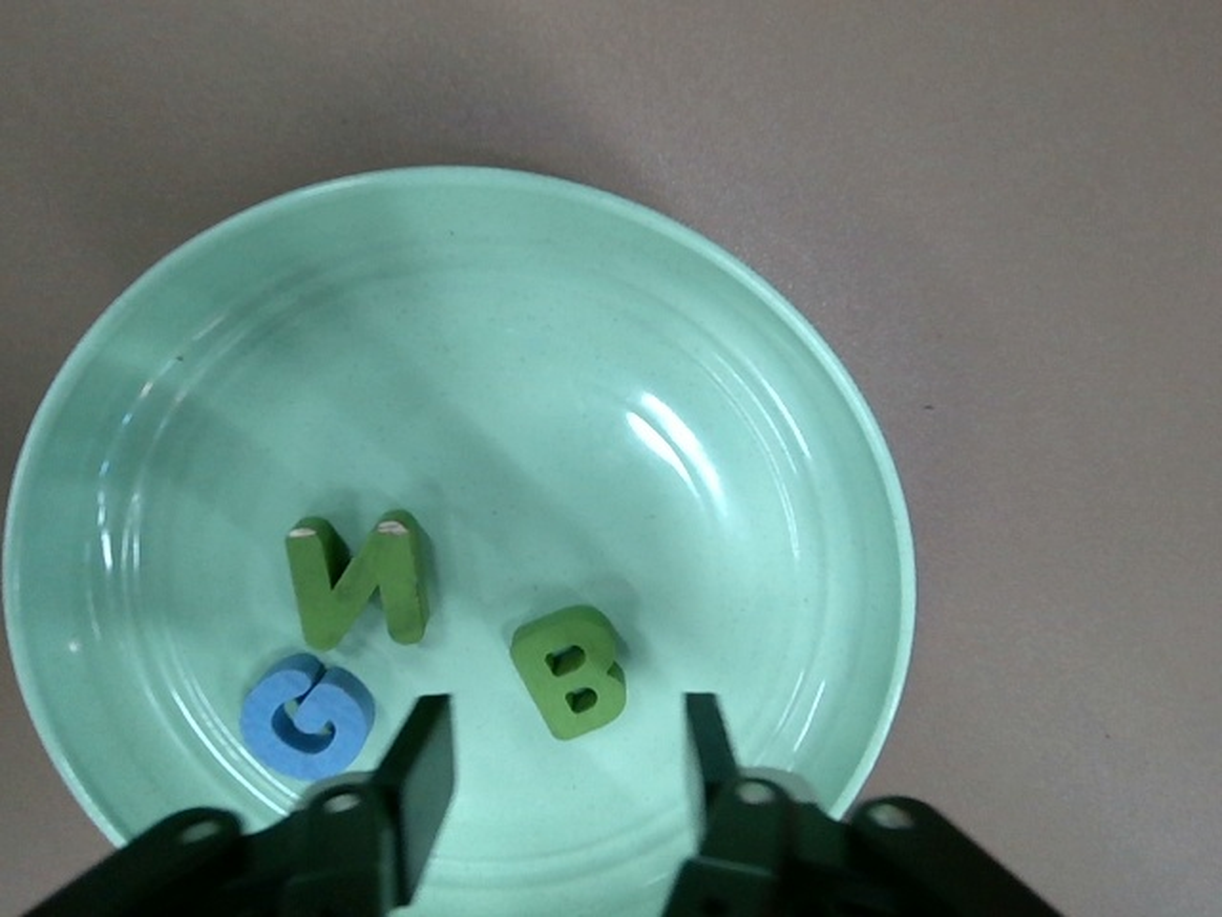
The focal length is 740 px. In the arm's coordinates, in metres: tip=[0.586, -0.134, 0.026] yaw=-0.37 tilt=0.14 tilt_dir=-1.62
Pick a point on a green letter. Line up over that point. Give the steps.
Green letter: at (333, 587)
Going straight down, the gripper lands at: (567, 683)
Offset right in the picture ≈ -0.054 m
Offset up in the picture ≈ 0.027 m
Picture right, in the arm's axes = (cos(yaw), sin(yaw)) = (cos(-0.37), sin(-0.37)) = (0.932, -0.362)
Picture up, in the arm's axes = (-sin(yaw), cos(yaw)) = (0.362, 0.932)
Move = offset right × picture right + offset up × picture up = -0.054 × (0.932, -0.362) + 0.027 × (0.362, 0.932) = (-0.041, 0.045) m
Goal = tip + move = (0.586, -0.134) + (-0.041, 0.045) = (0.545, -0.089) m
Distance to move = √((-0.041)² + 0.045²) = 0.061 m
Lined up before the move (within 0.02 m)? 0.061 ≥ 0.02, so no
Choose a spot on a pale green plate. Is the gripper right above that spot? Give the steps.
Pale green plate: at (516, 358)
Going straight down, the gripper lands at: (567, 683)
Offset right in the picture ≈ -0.010 m
Offset up in the picture ≈ 0.080 m
Picture right, in the arm's axes = (cos(yaw), sin(yaw)) = (cos(-0.37), sin(-0.37)) = (0.932, -0.362)
Picture up, in the arm's axes = (-sin(yaw), cos(yaw)) = (0.362, 0.932)
Move = offset right × picture right + offset up × picture up = -0.010 × (0.932, -0.362) + 0.080 × (0.362, 0.932) = (0.020, 0.078) m
Goal = tip + move = (0.586, -0.134) + (0.020, 0.078) = (0.606, -0.056) m
Distance to move = √(0.020² + 0.078²) = 0.081 m
Lined up (within 0.02 m)? 0.081 ≥ 0.02, so no
